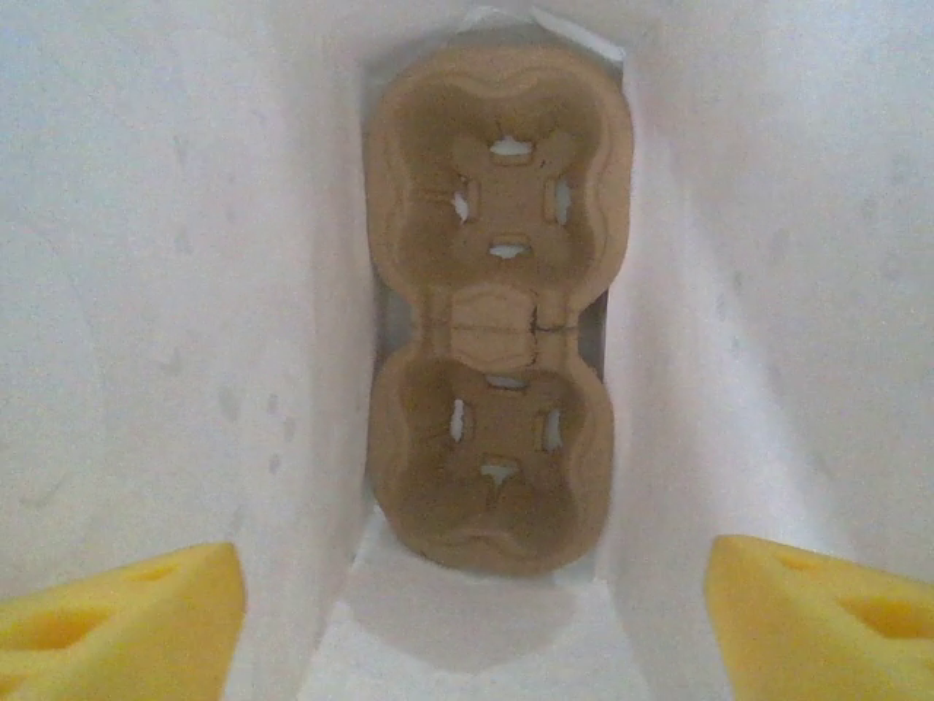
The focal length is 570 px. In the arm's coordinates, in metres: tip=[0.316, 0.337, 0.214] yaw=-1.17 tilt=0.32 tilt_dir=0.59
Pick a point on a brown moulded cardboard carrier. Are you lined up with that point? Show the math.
Brown moulded cardboard carrier: at (475, 395)
Going straight down, the gripper lands at: (496, 371)
Offset right in the picture ≈ -0.010 m
Offset up in the picture ≈ -0.012 m
Picture right, in the arm's axes = (cos(yaw), sin(yaw)) = (cos(-1.17), sin(-1.17)) = (0.390, -0.921)
Picture up, in the arm's axes = (-sin(yaw), cos(yaw)) = (0.921, 0.390)
Move = offset right × picture right + offset up × picture up = -0.010 × (0.390, -0.921) + (-0.012) × (0.921, 0.390) = (-0.015, 0.005) m
Target = tip + move = (0.316, 0.337) + (-0.015, 0.005) = (0.301, 0.342) m
Length of the move = √((-0.015)² + 0.005²) = 0.016 m
Lined up (within 0.02 m)? 0.016 < 0.02, so yes
